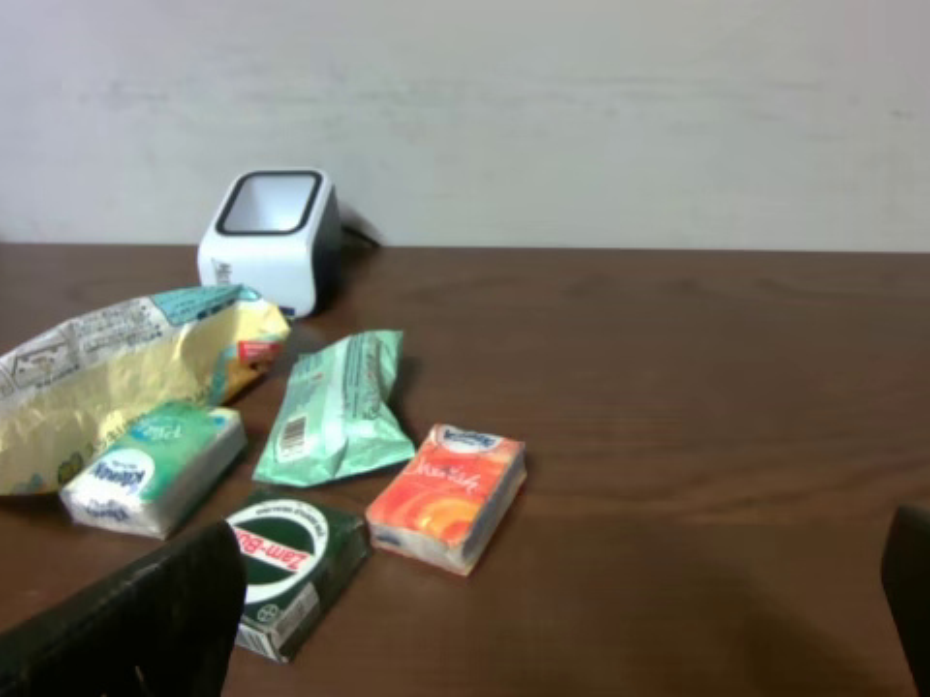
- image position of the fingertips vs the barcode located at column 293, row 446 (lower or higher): Lower
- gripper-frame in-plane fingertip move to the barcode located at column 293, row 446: Left 13.7 cm / down 11.3 cm
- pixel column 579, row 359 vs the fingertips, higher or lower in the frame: Higher
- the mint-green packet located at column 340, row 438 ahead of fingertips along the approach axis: 20.5 cm
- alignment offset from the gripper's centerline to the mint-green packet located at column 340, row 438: Left 11.2 cm / down 10.9 cm
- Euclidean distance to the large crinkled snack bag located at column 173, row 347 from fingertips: 33.9 cm
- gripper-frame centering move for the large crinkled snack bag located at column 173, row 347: Left 21.7 cm / down 7.7 cm
